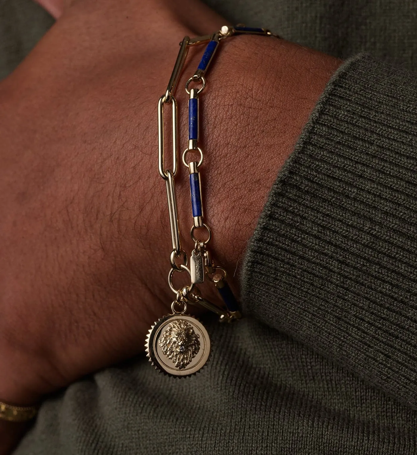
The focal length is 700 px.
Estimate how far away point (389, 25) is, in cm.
23.9
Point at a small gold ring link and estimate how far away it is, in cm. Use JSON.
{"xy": [170, 279], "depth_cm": 19.7}
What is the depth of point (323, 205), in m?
0.183
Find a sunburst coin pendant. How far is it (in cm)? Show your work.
Location: (178, 345)
Endpoints: (147, 335), (209, 355)
Apparent size = √((209 − 147)² + (355 − 335)²) = 65 px
Physical size ≈ 1.8 cm
Distance from the camera = focal length × physical size / apparent size = 700 × 1.8 / 65 = 19.4 cm
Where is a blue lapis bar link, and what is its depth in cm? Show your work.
Location: (196, 194)
Endpoints: (193, 161), (198, 227)
Apparent size = √((198 − 193)² + (227 − 161)²) = 66 px
Physical size ≈ 1.8 cm
Distance from the camera = focal length × physical size / apparent size = 700 × 1.8 / 66 = 19.1 cm
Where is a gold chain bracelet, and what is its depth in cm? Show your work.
Location: (177, 327)
Endpoints: (183, 376), (199, 37)
Apparent size = √((199 − 183)² + (376 − 37)²) = 339 px
Physical size ≈ 9.5 cm
Distance from the camera = focal length × physical size / apparent size = 700 × 9.5 / 339 = 19.6 cm
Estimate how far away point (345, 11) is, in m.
0.240
